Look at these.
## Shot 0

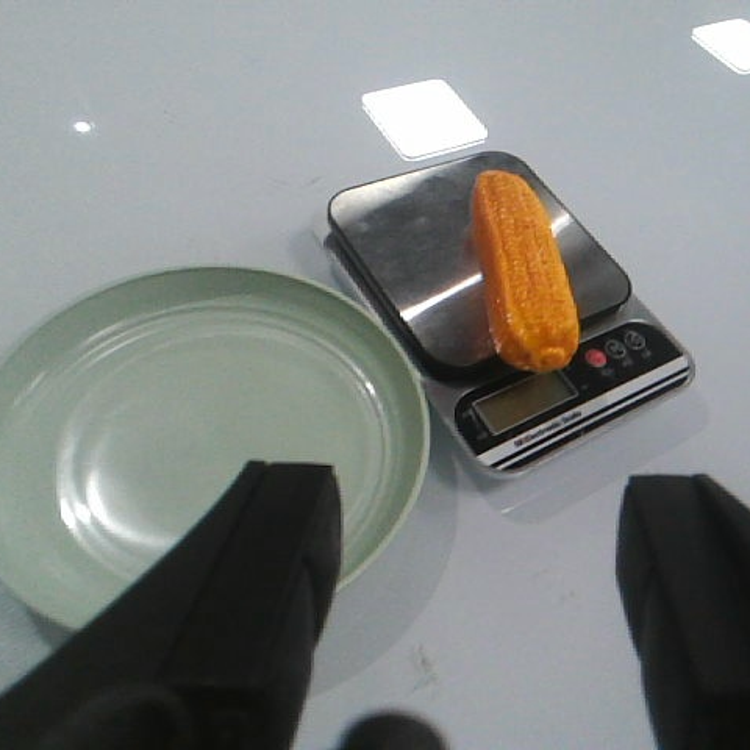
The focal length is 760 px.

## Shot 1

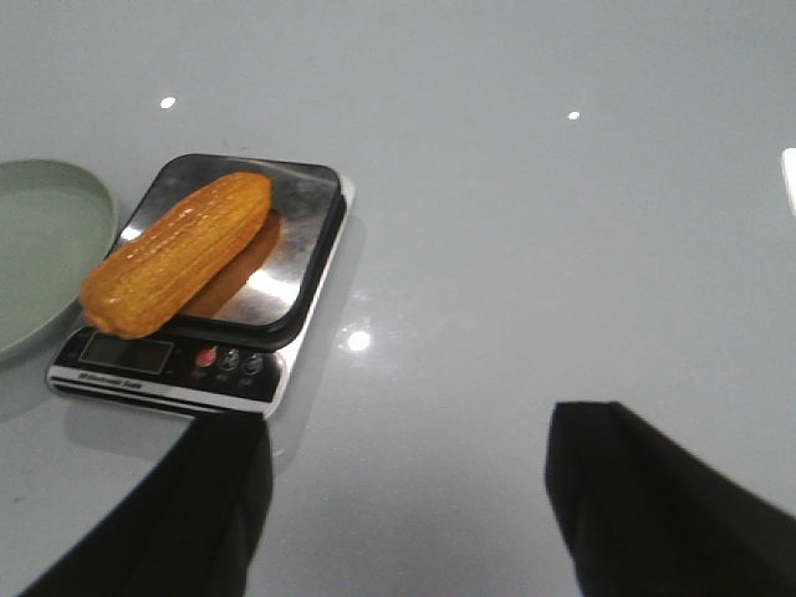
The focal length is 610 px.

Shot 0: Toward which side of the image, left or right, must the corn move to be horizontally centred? left
